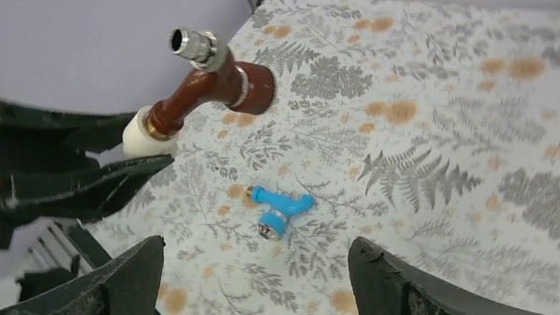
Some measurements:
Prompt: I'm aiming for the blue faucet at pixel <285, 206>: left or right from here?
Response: Right.

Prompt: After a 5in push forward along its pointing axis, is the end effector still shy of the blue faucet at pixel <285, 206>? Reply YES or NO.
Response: YES.

